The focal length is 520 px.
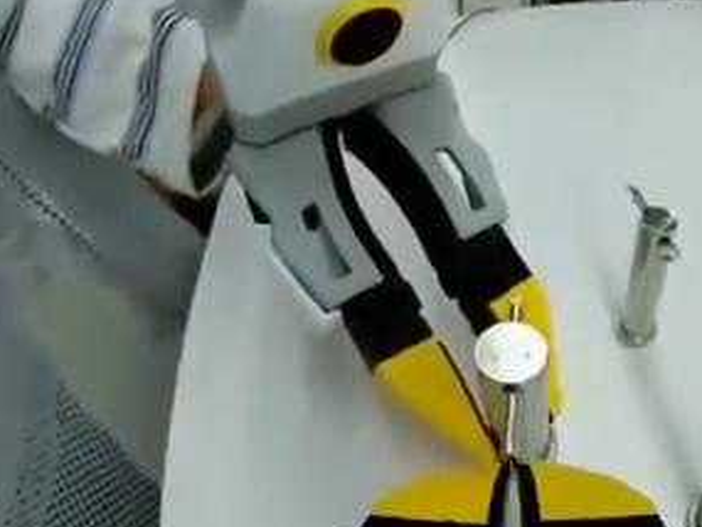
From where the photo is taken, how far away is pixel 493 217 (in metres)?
0.173

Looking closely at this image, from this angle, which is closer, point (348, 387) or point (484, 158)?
point (484, 158)

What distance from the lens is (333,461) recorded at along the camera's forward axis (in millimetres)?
190

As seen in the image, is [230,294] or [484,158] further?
[230,294]

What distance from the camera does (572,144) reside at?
0.288 m

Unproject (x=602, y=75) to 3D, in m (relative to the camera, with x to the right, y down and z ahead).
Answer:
(0.184, -0.144, 0.341)

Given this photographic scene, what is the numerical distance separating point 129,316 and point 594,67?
1.199 ft

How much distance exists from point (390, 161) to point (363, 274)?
0.159 ft

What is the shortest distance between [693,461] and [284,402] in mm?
162

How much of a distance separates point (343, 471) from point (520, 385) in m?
0.091

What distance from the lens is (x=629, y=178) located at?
0.254m

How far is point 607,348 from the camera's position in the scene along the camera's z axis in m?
0.189

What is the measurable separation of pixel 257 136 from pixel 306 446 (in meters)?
0.117

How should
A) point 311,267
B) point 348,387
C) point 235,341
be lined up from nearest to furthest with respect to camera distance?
point 311,267, point 348,387, point 235,341

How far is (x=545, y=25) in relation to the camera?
0.424 m

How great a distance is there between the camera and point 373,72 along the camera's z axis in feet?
0.499

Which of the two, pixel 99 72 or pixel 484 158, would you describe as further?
pixel 99 72

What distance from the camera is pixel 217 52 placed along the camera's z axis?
0.147 m

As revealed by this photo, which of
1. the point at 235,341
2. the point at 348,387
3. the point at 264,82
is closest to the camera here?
the point at 264,82

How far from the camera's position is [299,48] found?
0.436 feet

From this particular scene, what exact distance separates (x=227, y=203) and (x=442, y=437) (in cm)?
20.9

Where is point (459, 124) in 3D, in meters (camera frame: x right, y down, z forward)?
(0.038, -0.051, 0.181)

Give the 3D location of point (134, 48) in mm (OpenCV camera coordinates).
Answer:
(-107, -94, 213)
